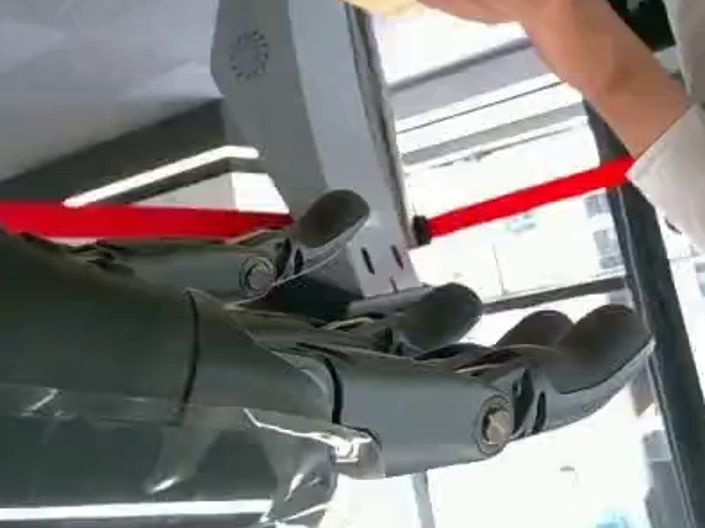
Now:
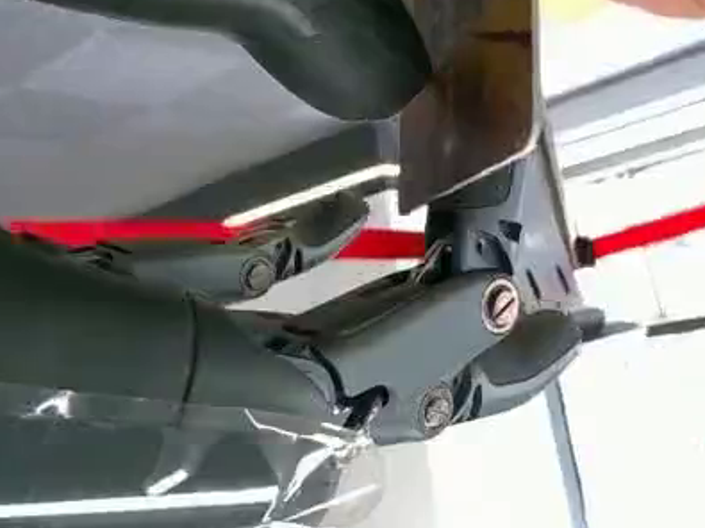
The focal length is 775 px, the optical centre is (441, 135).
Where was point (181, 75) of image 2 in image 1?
[10, 54]
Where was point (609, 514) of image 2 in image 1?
[454, 486]
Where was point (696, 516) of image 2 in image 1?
[534, 481]
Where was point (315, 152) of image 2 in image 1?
[161, 132]
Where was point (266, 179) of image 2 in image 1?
[107, 164]
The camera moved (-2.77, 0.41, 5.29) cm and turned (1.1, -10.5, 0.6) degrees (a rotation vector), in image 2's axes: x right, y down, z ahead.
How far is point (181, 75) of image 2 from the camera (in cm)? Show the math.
In image 1: (10, 54)
Lens distortion: small
Without the rotation = (10, 54) rotated by (-1.1, 10.5, -0.6) degrees = (180, 78)
Shift in y = 78 - 75 = 3 px, too small to triangulate
Depth by eye ≈ 261.7 cm
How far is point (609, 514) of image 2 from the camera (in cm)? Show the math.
In image 1: (454, 486)
Lens distortion: small
Without the rotation = (454, 486) rotated by (-1.1, 10.5, -0.6) degrees = (603, 511)
Shift in x = 603 - 609 = -6 px, too small to triangulate
Depth by eye ≈ 376.1 cm
